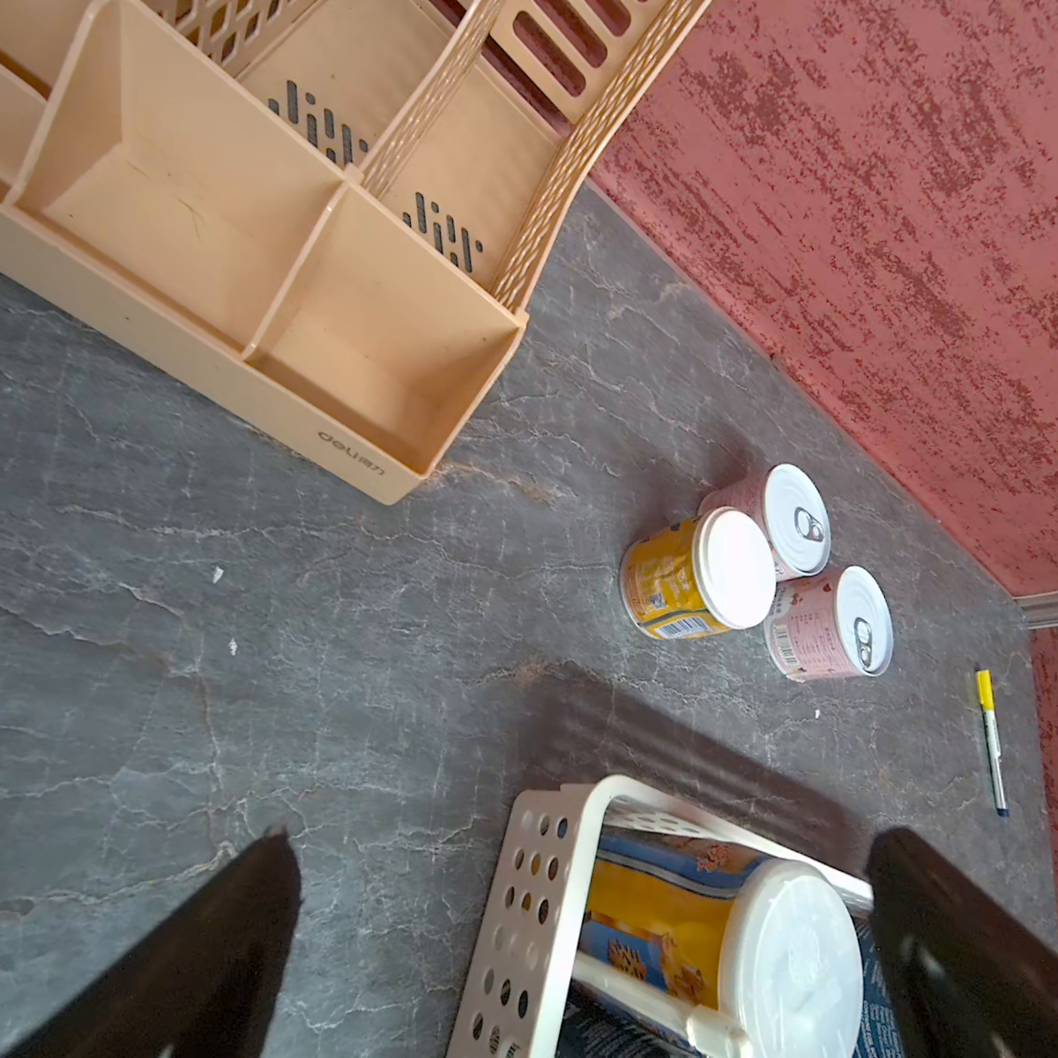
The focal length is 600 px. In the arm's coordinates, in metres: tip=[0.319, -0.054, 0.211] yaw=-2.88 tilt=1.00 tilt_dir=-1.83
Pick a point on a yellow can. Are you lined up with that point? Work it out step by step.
Yellow can: at (697, 575)
Spot straight below the gripper: (287, 796)
Offset right in the picture ≈ 0.180 m
Offset up in the picture ≈ 0.102 m
Picture right, in the arm's axes = (cos(yaw), sin(yaw)) = (cos(-2.88), sin(-2.88)) = (-0.966, -0.259)
Picture up, in the arm's axes = (-sin(yaw), cos(yaw)) = (0.259, -0.966)
Move = offset right × picture right + offset up × picture up = 0.180 × (-0.966, -0.259) + 0.102 × (0.259, -0.966) = (-0.147, -0.145) m
Target = tip + move = (0.319, -0.054) + (-0.147, -0.145) = (0.172, -0.199) m
Length of the move = √((-0.147)² + (-0.145)²) = 0.206 m
Lined up (within 0.02 m)? 0.206 ≥ 0.02, so no
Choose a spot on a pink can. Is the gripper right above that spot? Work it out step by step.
Pink can: at (827, 626)
Spot straight below the gripper: (287, 796)
Offset right in the picture ≈ 0.328 m
Offset up in the picture ≈ 0.093 m
Picture right, in the arm's axes = (cos(yaw), sin(yaw)) = (cos(-2.88), sin(-2.88)) = (-0.966, -0.259)
Picture up, in the arm's axes = (-sin(yaw), cos(yaw)) = (0.259, -0.966)
Move = offset right × picture right + offset up × picture up = 0.328 × (-0.966, -0.259) + 0.093 × (0.259, -0.966) = (-0.293, -0.175) m
Target = tip + move = (0.319, -0.054) + (-0.293, -0.175) = (0.026, -0.229) m
Length of the move = √((-0.293)² + (-0.175)²) = 0.341 m
Lined up (within 0.02 m)? 0.341 ≥ 0.02, so no
